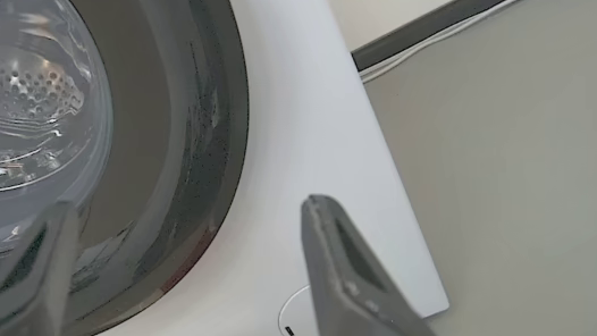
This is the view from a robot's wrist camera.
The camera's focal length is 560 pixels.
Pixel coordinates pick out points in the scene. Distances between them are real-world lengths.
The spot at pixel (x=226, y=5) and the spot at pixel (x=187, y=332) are 38.0 centimeters apart.
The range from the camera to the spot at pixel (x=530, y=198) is 76.1 centimeters.
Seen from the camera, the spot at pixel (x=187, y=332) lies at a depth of 61.5 centimeters.
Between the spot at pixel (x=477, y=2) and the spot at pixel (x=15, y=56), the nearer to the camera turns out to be the spot at pixel (x=15, y=56).
